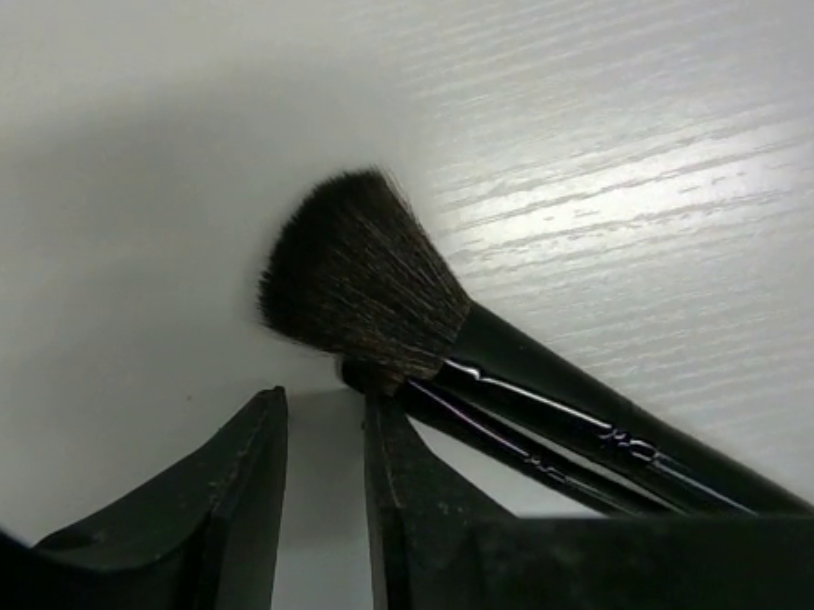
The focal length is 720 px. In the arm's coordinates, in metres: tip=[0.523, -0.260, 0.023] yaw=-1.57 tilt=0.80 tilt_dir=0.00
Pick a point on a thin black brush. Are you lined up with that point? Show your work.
Thin black brush: at (359, 286)
Going straight down, the gripper lands at: (324, 402)
Error right in the picture ~ 0.007 m
Error up in the picture ~ 0.025 m
Picture right, in the arm's axes = (cos(yaw), sin(yaw)) = (cos(-1.57), sin(-1.57)) = (0.001, -1.000)
Picture up, in the arm's axes = (-sin(yaw), cos(yaw)) = (1.000, 0.001)
Move = error right * picture right + error up * picture up = 0.007 * (0.001, -1.000) + 0.025 * (1.000, 0.001) = (0.025, -0.007) m
Goal = tip + move = (0.523, -0.260) + (0.025, -0.007) = (0.548, -0.267) m
Length of the move = sqrt(0.025**2 + (-0.007)**2) = 0.026 m
Lined up (within 0.02 m)? 0.026 >= 0.02, so no
